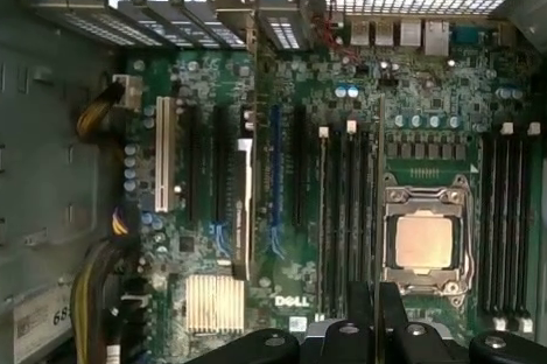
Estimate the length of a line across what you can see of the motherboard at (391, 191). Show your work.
Real size ≈ 30.5 cm
Endpoints: (140, 214), (537, 179)
Apparent size = √((537 − 140)² + (214 − 179)²) = 399 px
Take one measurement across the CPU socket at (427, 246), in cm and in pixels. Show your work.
Real size ≈ 8.2 cm
Endpoints: (427, 188), (427, 294)
Apparent size = 294 − 188 = 106 px
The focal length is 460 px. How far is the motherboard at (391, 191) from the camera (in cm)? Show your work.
Distance = focal length × real size ÷ apparent size = 460 × 30.5 ÷ 399 = 35.2 cm
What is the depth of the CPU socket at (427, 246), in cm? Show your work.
Distance = focal length × real size ÷ apparent size = 460 × 8.2 ÷ 106 = 35.6 cm
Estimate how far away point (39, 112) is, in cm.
26.3
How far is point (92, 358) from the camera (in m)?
0.281
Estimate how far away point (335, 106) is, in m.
0.352
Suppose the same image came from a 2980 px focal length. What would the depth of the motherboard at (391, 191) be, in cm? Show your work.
Distance = focal length × real size ÷ apparent size = 2980 × 30.5 ÷ 399 = 227.8 cm
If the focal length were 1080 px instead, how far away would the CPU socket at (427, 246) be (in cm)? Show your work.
Distance = focal length × real size ÷ apparent size = 1080 × 8.2 ÷ 106 = 83.5 cm
